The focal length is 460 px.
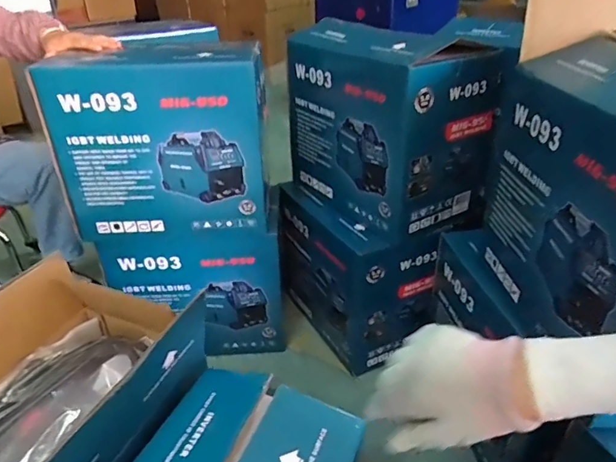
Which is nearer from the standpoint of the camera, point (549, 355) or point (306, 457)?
point (549, 355)

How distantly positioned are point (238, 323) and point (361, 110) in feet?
1.865

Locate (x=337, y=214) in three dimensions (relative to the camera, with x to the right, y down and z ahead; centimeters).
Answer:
(6.7, -3.9, 106.6)

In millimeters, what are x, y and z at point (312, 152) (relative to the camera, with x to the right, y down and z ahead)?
(10, -188, 1095)

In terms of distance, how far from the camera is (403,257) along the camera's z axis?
0.968 meters

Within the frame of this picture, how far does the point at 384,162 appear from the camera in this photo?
880mm

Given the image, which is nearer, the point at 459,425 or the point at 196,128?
the point at 459,425

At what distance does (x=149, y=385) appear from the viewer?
0.580m

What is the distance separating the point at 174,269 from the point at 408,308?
0.537 meters

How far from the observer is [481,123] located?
89.9cm

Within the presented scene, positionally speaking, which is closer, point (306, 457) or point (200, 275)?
point (306, 457)

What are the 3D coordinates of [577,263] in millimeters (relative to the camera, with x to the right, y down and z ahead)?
(331, 39, 563)

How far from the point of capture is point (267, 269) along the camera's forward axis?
1.035 metres

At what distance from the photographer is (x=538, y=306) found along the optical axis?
65.3cm

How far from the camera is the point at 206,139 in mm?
872

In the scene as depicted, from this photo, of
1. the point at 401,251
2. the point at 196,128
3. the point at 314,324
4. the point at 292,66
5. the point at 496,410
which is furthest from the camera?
the point at 314,324

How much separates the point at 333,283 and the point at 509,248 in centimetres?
41.7

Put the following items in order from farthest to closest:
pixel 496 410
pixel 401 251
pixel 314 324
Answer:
1. pixel 314 324
2. pixel 401 251
3. pixel 496 410

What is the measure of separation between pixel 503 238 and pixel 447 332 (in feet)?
1.454

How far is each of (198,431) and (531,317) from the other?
0.487 meters

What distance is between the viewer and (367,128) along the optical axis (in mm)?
894

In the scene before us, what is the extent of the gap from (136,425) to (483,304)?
0.590 metres

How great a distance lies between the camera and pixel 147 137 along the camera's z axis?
0.862 metres
